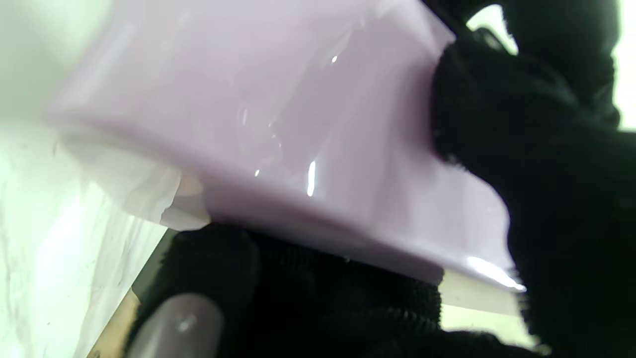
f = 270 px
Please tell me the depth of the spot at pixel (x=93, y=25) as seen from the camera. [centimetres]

14.8 cm

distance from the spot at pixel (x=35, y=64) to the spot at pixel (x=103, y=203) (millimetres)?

169 mm

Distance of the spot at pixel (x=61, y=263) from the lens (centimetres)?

25.7 cm

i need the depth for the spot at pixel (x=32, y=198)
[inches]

7.1 in

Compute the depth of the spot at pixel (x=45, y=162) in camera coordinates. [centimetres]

17.3 cm

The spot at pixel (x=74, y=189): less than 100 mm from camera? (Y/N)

N

